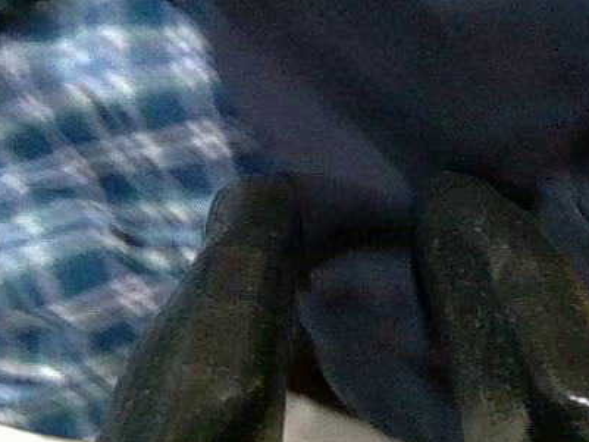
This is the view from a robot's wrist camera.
- Depth reading at the point at (353, 58)? [millimetres]
- roughly 97 mm
- Find the depth of the point at (569, 185). [millimetres]
- roughly 92 mm
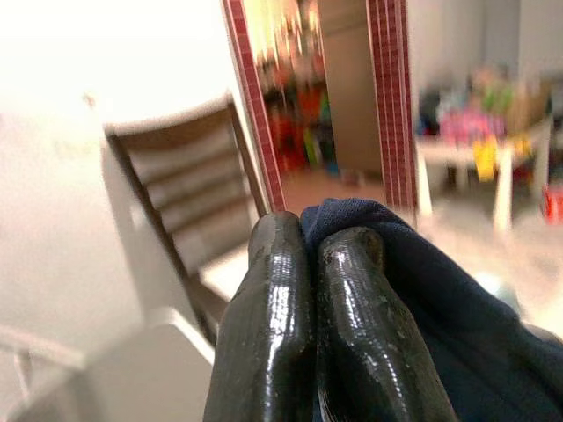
- Depth reading at the navy garment at (421, 289)? [millimetres]
- roughly 98 mm
- Find the depth of the point at (135, 286). [millimetres]
- roughly 1077 mm
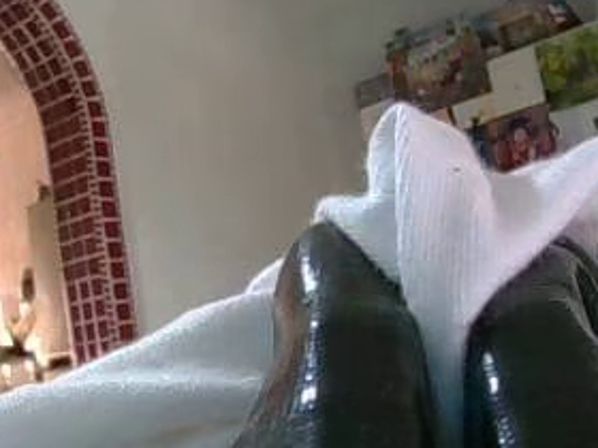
- Depth reading at the point at (95, 434)? [millimetres]
- roughly 102 mm
- Find the depth of the point at (451, 444). [millimetres]
- roughly 66 mm
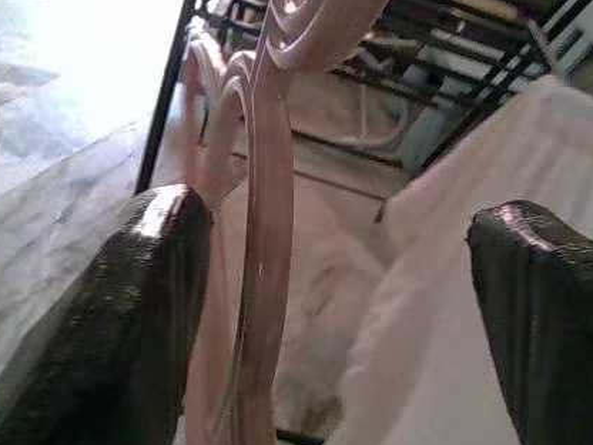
- Depth reading at the point at (160, 191)? [millimetres]
- roughly 95 mm
- Find the depth of the point at (94, 133). [millimetres]
- roughly 1254 mm
